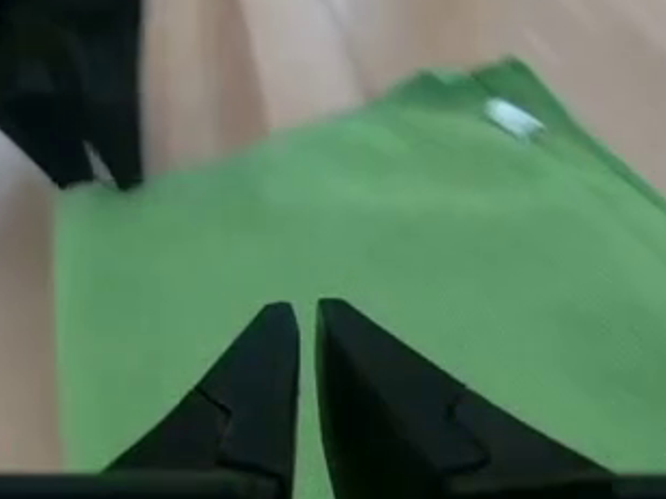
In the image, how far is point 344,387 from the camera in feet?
0.288

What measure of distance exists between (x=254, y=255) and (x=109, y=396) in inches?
2.76

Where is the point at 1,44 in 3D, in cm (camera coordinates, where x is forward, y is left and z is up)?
(23.7, 12.1, 7.5)

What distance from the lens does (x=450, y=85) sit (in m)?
0.300

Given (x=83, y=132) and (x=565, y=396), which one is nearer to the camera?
(x=565, y=396)

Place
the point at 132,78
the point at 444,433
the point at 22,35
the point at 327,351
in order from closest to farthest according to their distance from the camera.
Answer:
the point at 444,433 < the point at 327,351 < the point at 22,35 < the point at 132,78

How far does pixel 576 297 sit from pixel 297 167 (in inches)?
4.50

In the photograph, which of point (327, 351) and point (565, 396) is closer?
point (327, 351)

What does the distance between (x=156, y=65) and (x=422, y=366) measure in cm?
30.9

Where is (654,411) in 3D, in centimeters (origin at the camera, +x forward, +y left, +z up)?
(19.6, -8.1, -4.1)

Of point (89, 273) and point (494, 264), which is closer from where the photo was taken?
point (494, 264)

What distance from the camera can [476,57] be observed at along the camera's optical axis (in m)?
0.311

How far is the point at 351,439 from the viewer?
0.282 feet

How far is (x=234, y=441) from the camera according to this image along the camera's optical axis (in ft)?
0.208

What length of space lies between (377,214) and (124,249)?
9.8cm

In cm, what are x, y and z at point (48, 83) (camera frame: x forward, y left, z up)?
(24.6, 10.6, 6.2)

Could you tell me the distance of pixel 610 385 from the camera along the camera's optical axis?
202 mm

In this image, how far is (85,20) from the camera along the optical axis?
0.238 meters

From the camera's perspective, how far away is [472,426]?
0.069m

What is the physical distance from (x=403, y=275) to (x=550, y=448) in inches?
6.74

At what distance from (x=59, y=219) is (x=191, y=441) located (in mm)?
245

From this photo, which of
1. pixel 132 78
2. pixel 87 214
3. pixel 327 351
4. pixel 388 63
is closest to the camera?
pixel 327 351

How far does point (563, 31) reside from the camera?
312mm
